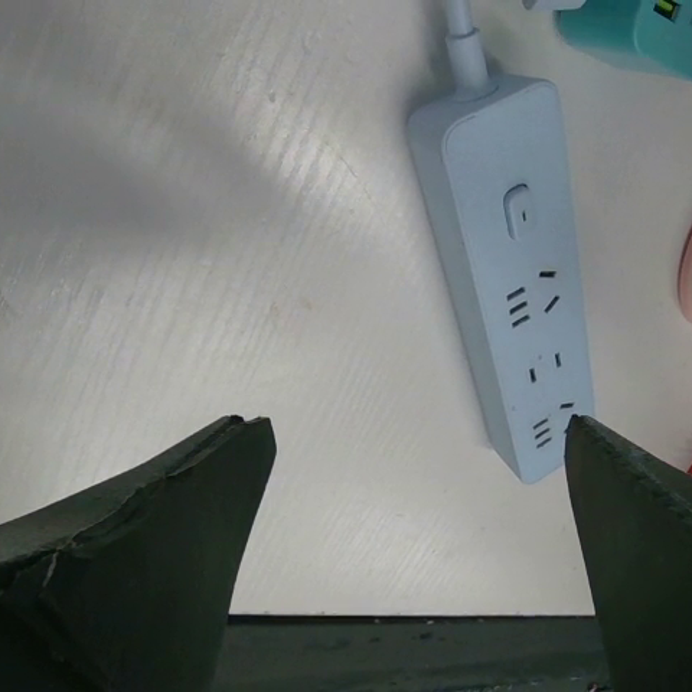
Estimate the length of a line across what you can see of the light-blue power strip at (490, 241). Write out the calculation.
Actual size ≈ 4.8 cm
Opposite edges: (436, 248), (575, 231)
Size in pixels = √((575 − 436)² + (248 − 231)²) = 140 px
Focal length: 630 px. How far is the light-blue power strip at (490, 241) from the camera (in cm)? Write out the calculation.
Depth = focal length × actual size ÷ size in pixels = 630 × 4.8 ÷ 140 = 21.6 cm
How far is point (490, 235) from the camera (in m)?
0.20
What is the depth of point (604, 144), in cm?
23.7
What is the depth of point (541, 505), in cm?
32.5
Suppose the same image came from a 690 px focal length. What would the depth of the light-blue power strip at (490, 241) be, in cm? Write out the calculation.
Depth = focal length × actual size ÷ size in pixels = 690 × 4.8 ÷ 140 = 23.7 cm
